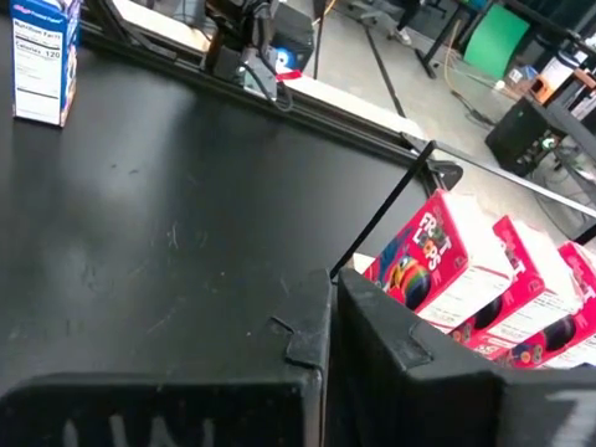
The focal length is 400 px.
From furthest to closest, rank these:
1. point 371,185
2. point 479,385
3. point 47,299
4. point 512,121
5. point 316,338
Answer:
point 512,121 > point 371,185 > point 47,299 > point 316,338 > point 479,385

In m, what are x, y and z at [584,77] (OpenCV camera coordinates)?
(2.338, -1.191, 3.232)

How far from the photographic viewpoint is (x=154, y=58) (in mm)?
546

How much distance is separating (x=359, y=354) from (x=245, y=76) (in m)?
0.57

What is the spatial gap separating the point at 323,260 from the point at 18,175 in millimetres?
295

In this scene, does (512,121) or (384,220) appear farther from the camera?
(512,121)

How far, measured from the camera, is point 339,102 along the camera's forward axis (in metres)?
0.70

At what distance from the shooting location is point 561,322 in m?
0.32

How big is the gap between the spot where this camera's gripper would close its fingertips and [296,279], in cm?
29.7

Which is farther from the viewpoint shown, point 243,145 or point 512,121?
point 512,121

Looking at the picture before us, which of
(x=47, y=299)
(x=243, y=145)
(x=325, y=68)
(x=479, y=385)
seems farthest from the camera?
(x=325, y=68)

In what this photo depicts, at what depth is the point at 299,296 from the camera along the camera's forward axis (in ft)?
0.29

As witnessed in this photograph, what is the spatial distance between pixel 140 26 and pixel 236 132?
0.728 ft

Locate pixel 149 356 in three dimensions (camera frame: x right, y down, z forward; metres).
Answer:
(-0.107, 0.096, 0.293)

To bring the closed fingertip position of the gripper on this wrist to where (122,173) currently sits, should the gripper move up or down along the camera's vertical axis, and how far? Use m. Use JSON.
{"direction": "up", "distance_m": 0.068}

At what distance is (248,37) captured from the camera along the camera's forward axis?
1.753 ft

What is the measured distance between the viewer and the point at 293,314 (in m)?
0.08

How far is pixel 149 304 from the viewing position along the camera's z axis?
1.048 ft

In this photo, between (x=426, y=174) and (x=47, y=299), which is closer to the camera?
(x=47, y=299)

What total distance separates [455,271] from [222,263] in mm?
209

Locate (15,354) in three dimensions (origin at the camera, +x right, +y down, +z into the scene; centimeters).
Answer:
(-18.0, 8.4, 25.9)

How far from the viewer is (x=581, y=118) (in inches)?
133.22

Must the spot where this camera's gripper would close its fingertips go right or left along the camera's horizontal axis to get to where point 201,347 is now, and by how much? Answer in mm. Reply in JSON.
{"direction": "left", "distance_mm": 87}

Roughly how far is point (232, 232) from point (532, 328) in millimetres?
274

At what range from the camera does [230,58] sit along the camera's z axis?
55.4 cm

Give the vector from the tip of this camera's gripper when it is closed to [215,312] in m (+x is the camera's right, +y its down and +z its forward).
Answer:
(-0.081, 0.056, 0.231)

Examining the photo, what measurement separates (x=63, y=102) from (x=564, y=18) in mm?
5341
